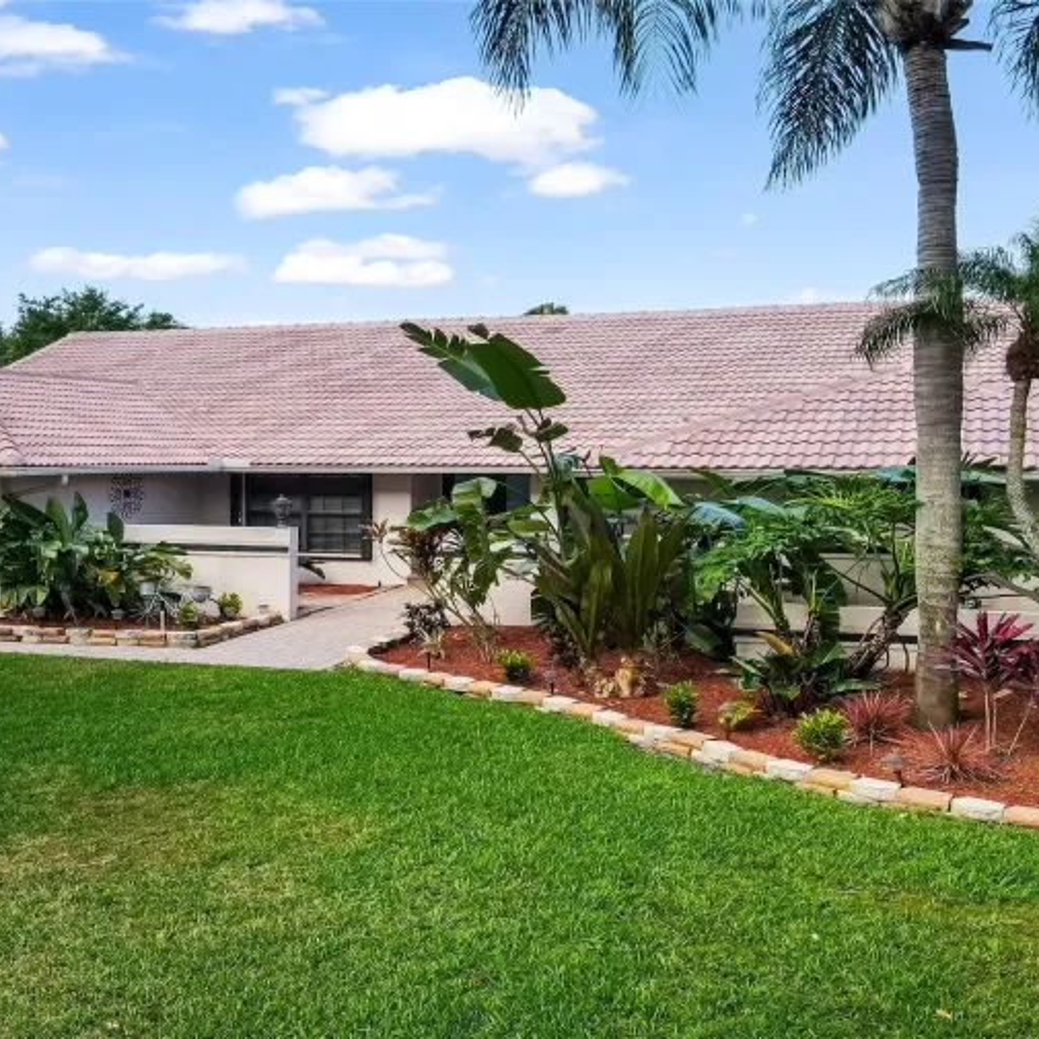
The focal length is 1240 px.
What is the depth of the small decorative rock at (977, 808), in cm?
744.1
